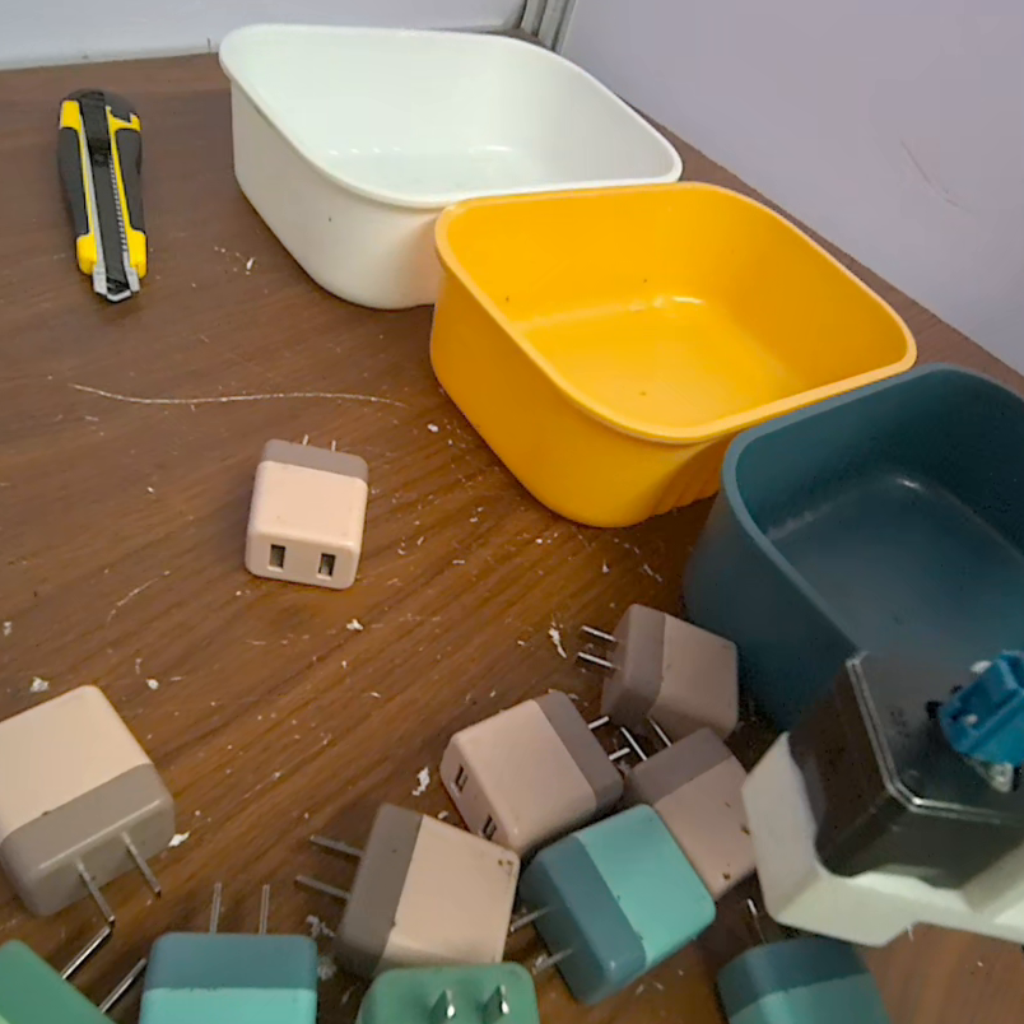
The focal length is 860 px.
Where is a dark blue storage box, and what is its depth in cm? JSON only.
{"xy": [920, 521], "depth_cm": 45.8}
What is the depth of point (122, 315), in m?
0.39
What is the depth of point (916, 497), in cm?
47.1
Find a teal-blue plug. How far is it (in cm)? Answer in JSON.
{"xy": [614, 893], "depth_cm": 25.3}
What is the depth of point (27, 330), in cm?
36.7
